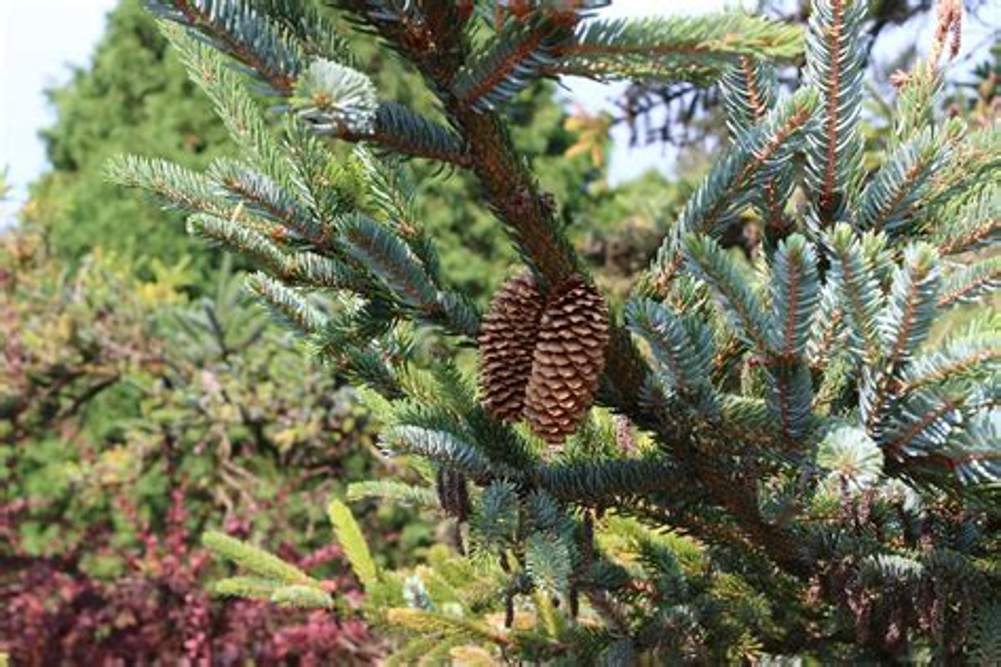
Along the camera's viewing axis, the spruce branch @ [733, 182] is 1154 mm out.
The hanging cone @ [567, 359] has a depth from the camera of 1120 mm.
The conifer branch @ [672, 47] is at a depth of 955 mm.
The depth at the spot at pixel [788, 277] is 1074 mm.
